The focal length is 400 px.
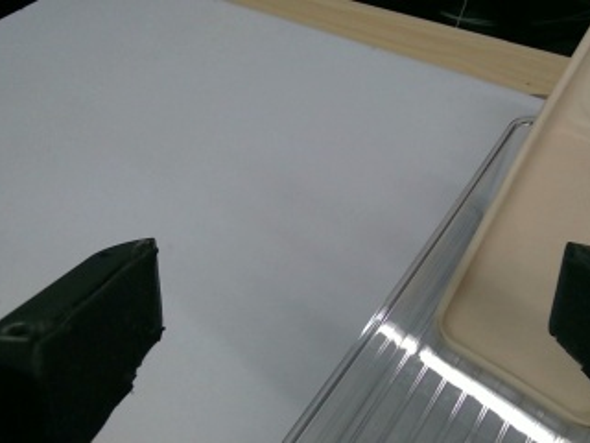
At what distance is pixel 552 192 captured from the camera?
0.553 feet

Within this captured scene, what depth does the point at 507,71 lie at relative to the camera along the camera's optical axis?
339 mm

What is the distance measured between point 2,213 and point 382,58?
0.315 meters

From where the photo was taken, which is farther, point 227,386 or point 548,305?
point 227,386

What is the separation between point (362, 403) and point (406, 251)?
0.085 metres

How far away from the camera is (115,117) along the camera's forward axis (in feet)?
1.122

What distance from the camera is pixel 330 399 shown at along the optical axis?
0.611 feet

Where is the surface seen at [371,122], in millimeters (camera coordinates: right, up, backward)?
(57, 73, -292)

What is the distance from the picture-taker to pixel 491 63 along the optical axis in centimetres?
34.7

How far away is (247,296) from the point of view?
0.737 feet

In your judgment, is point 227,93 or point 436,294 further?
point 227,93

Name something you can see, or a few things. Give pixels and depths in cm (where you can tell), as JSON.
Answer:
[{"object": "cream soft-looking phone case", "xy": [561, 229], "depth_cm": 16.7}, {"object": "clear ribbed plastic tray", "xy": [404, 368]}]

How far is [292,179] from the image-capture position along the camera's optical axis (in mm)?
271

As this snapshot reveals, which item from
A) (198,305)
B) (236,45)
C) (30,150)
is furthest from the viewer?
(236,45)

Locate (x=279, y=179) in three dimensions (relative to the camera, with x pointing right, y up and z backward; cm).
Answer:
(-1.0, 2.8, -27.2)

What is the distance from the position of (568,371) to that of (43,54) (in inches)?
20.36

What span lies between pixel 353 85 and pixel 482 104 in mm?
99

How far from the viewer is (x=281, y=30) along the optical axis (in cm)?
38.5
